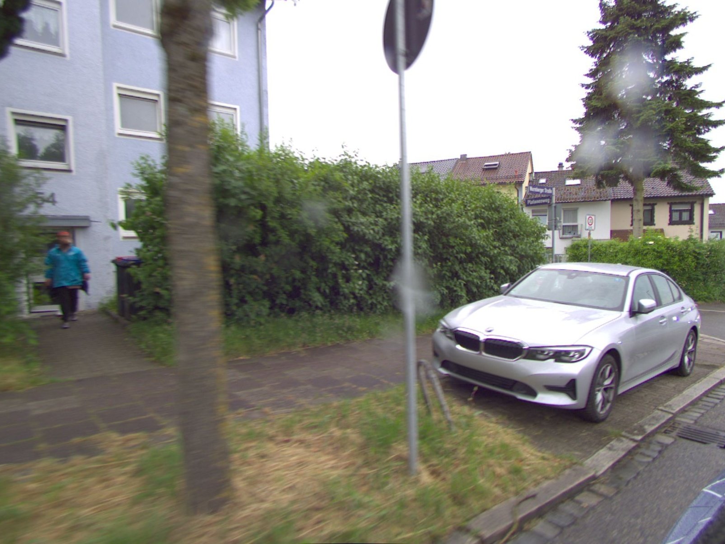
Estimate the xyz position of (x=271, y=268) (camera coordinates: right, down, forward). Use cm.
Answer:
(-145, -5, 716)

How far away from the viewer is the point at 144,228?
7.15 metres

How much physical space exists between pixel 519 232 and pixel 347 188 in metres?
6.23

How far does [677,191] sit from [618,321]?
33.6 meters

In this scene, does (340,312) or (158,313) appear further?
(340,312)

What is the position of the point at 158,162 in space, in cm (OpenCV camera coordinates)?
(-314, -162, 684)

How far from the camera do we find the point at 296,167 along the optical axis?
7624 millimetres

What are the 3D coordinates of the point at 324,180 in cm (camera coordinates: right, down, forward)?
(-65, -148, 751)

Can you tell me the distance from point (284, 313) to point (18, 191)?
7.21 m

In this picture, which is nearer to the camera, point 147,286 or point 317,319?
point 147,286

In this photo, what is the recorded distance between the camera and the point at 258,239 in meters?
6.53

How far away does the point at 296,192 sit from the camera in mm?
6927

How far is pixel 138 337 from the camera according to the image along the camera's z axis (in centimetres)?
638

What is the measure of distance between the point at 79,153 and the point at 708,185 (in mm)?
30784

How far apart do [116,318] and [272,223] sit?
370 cm

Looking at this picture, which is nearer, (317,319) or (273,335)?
(273,335)

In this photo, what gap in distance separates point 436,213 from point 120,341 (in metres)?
6.28

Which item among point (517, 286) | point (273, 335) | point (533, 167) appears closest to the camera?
point (517, 286)

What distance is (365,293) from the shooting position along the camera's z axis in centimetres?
843

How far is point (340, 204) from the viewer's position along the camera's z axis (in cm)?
707

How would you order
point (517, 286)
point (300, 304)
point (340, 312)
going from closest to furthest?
1. point (517, 286)
2. point (300, 304)
3. point (340, 312)

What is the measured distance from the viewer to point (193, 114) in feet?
7.40

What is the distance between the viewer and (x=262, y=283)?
7.57 m
